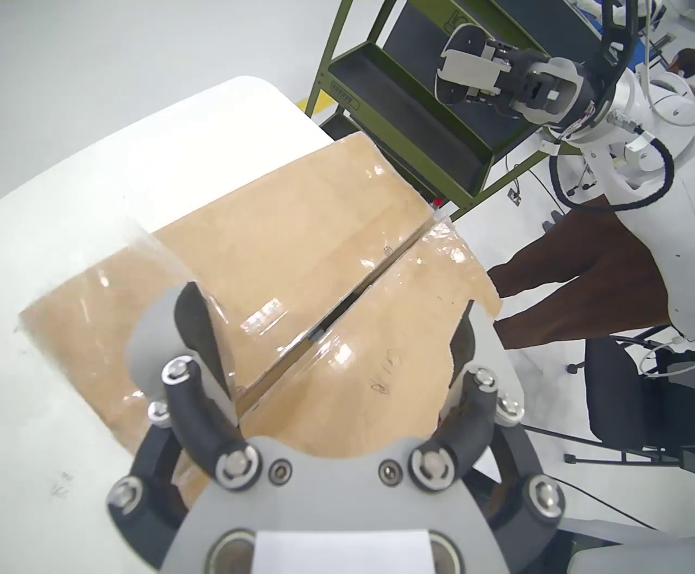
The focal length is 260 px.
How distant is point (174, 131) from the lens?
0.36 meters

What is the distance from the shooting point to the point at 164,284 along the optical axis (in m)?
0.16

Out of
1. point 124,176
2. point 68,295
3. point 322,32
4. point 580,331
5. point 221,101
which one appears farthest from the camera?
point 322,32

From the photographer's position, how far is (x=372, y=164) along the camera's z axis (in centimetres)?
26.5

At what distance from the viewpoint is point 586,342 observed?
3.289 ft

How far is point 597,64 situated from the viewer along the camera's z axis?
206 millimetres

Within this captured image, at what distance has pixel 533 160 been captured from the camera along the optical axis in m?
0.67

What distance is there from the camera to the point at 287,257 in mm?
197

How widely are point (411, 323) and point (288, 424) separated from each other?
0.13 m

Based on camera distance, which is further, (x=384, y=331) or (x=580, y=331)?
(x=580, y=331)

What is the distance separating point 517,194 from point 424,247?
6.945 ft

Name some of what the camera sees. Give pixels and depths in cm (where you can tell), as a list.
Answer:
- office chair (625, 390)
- green metal rack (390, 98): 91.4 cm

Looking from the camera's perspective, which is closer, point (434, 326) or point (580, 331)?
point (434, 326)

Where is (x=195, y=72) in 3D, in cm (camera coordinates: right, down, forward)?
(-66.9, -101.1, 114.1)

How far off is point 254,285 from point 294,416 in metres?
0.09

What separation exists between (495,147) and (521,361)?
105.7 centimetres

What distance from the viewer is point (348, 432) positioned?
17.5 cm

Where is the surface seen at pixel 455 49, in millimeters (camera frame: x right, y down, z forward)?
(98, -200, 202)
